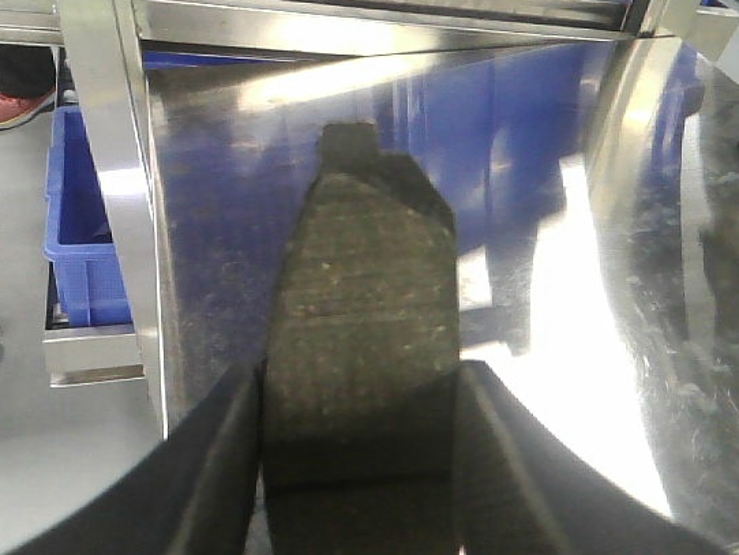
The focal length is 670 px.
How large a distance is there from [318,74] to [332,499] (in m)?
0.594

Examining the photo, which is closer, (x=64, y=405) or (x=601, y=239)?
(x=601, y=239)

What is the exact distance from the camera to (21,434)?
1199mm

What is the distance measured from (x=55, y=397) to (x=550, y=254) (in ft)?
3.506

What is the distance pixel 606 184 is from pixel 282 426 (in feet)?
1.692

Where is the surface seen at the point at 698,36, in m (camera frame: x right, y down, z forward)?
(0.430, -0.316, 0.877)

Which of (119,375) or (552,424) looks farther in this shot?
(119,375)

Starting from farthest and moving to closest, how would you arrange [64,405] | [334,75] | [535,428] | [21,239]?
[21,239] > [64,405] > [334,75] > [535,428]

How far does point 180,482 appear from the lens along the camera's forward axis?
0.080 metres

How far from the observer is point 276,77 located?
64.5 cm

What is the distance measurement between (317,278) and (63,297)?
90.0cm

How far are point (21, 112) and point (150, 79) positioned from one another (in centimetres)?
151.7

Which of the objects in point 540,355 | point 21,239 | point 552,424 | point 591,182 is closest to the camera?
point 552,424

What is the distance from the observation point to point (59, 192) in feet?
3.023

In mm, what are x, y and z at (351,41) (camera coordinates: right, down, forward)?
(-19, -243, 682)

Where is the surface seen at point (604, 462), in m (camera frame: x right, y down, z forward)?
(0.129, 0.101, 0.380)

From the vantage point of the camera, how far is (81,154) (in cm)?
106.4

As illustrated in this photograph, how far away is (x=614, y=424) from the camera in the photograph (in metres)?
0.399

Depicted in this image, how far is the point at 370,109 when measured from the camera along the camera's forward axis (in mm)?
620

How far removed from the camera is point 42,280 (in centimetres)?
146.3

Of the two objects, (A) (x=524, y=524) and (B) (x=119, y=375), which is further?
(B) (x=119, y=375)

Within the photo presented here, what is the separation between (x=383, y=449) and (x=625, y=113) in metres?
0.630

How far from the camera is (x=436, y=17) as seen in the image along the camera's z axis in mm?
720
